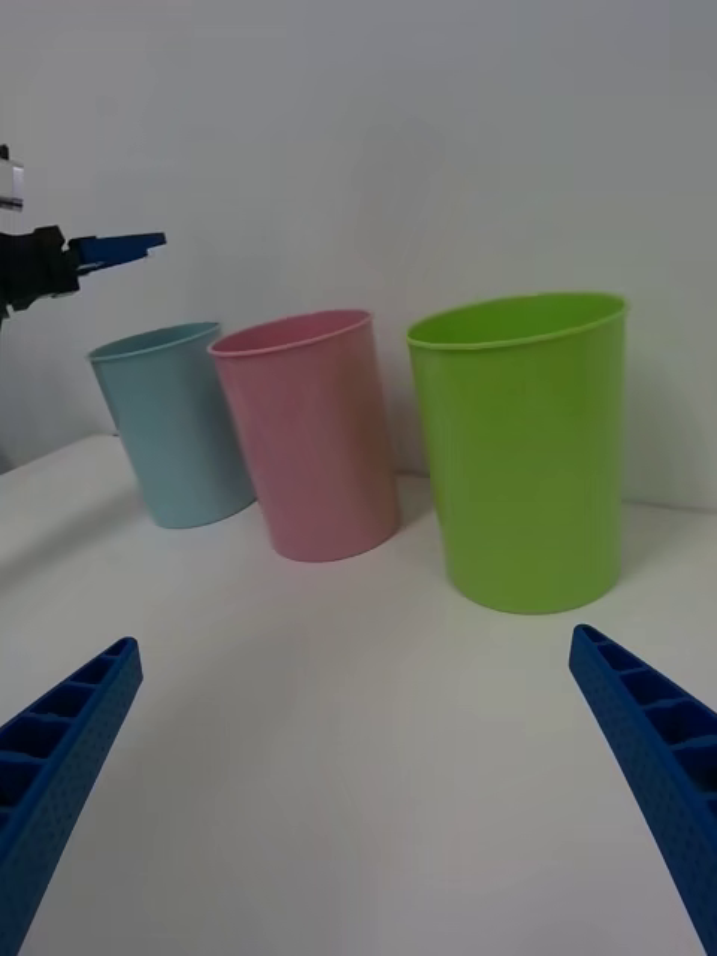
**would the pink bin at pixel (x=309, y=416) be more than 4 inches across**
yep

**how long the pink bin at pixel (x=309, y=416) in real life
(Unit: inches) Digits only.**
10.2

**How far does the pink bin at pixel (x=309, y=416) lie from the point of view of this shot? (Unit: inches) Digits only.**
19.9

